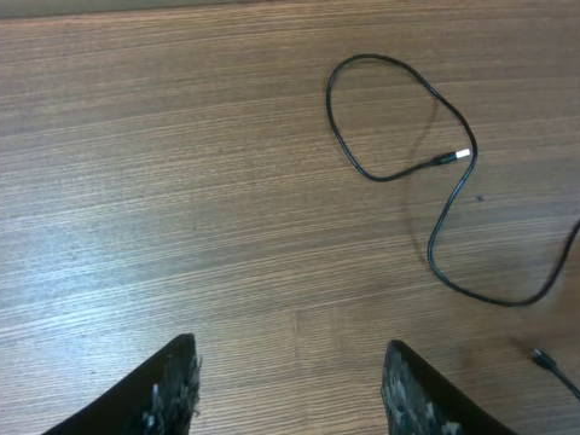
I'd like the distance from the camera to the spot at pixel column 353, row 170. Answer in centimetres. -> 33.8 centimetres.
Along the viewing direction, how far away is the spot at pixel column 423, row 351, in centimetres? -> 30.9 centimetres.
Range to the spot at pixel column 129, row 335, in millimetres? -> 302 millimetres.
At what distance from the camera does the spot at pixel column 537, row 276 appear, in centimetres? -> 32.7 centimetres.
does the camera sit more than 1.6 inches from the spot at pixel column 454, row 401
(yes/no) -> Yes.
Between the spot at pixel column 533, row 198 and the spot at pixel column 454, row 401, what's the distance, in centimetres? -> 33.8 centimetres.
